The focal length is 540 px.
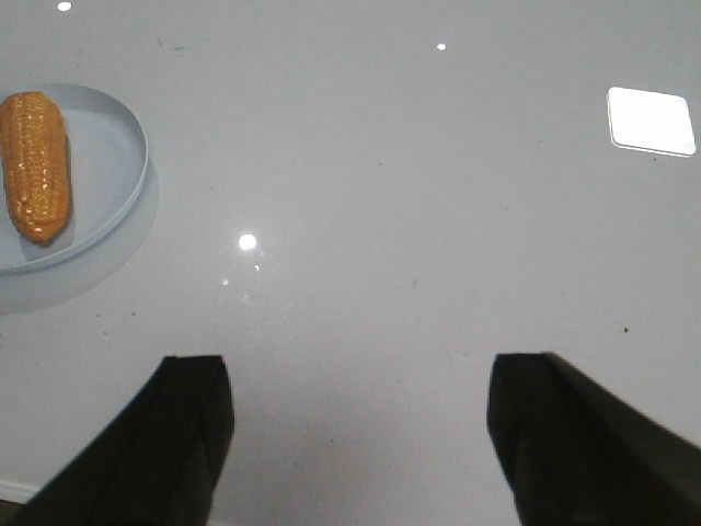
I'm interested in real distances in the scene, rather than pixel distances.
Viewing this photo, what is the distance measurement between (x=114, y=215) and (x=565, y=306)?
33.7 cm

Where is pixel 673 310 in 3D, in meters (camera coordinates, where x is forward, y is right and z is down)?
(0.395, 0.236, 0.044)

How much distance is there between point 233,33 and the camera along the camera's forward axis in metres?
0.538

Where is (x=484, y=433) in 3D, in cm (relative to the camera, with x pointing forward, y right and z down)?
(34.4, 8.7, 11.6)

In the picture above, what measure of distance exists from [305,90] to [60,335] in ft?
0.949

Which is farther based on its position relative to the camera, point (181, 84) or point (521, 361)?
point (181, 84)

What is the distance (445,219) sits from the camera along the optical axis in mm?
429

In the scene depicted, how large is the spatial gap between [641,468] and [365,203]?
1.206 ft

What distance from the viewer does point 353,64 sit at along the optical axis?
20.53 inches

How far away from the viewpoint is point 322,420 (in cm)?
34.4

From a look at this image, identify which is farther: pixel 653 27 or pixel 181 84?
pixel 653 27

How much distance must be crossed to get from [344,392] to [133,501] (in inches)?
11.35

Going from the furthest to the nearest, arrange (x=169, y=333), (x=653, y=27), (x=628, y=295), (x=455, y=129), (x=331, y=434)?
1. (x=653, y=27)
2. (x=455, y=129)
3. (x=628, y=295)
4. (x=169, y=333)
5. (x=331, y=434)

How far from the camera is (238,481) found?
0.324 m

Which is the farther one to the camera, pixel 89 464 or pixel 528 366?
pixel 528 366

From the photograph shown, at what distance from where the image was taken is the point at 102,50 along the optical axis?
1.698 feet

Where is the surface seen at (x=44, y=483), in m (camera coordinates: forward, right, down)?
(0.315, -0.175, 0.135)

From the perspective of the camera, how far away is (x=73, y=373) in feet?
1.163

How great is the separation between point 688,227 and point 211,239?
376mm

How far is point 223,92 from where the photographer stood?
1.623 ft

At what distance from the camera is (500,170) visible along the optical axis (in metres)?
0.458

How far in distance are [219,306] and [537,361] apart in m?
0.305

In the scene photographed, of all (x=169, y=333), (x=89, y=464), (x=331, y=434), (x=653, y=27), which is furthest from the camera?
(x=653, y=27)
